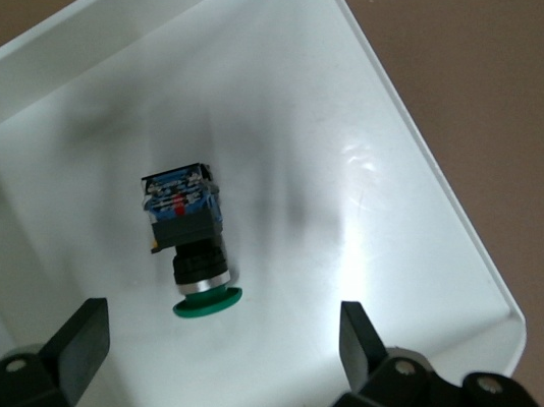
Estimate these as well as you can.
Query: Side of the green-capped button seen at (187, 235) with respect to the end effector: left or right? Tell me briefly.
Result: Relative to the gripper, the green-capped button seen at (187, 235) is on the left.
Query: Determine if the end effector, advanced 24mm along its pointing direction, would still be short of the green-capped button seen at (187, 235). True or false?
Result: true
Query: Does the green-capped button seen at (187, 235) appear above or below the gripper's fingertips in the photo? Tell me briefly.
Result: In the photo, the green-capped button seen at (187, 235) is above the gripper's fingertips.
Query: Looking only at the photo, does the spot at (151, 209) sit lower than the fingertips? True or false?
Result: False.
